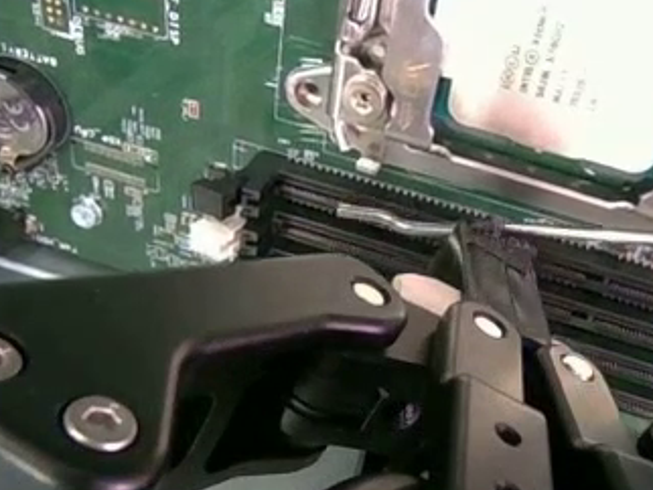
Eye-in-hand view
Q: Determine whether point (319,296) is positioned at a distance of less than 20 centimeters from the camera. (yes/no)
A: Yes
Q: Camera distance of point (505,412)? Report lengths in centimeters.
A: 9.7 centimeters
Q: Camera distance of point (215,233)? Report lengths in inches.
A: 6.6 inches
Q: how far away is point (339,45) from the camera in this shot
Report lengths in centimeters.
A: 14.9 centimeters
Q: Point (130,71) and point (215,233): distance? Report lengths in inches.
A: 1.5 inches
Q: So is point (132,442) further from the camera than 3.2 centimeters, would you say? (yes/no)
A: Yes
